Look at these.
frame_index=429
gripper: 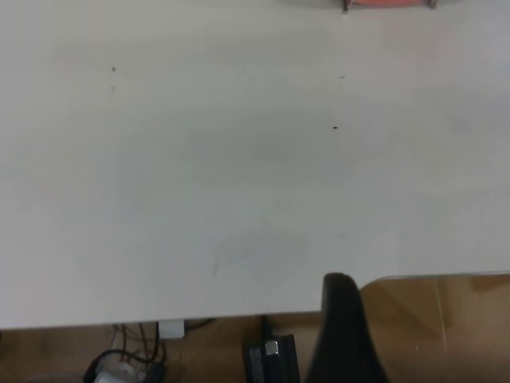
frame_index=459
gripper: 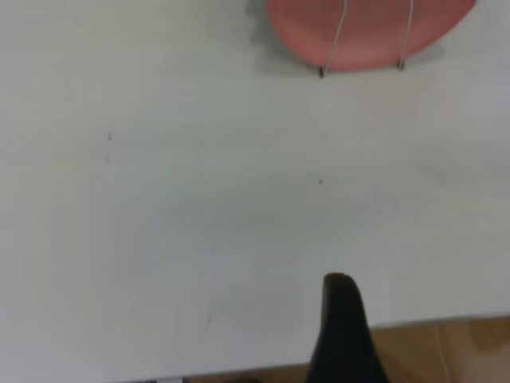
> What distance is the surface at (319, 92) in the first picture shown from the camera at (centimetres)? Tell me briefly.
Close to 40.7 cm.
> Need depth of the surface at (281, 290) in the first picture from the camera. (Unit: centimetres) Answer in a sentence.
That's 35.4 cm.
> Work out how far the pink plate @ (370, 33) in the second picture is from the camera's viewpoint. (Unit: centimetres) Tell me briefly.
43.9 cm from the camera.
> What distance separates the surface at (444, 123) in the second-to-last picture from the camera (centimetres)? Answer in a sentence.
I'd say 39.3 cm.
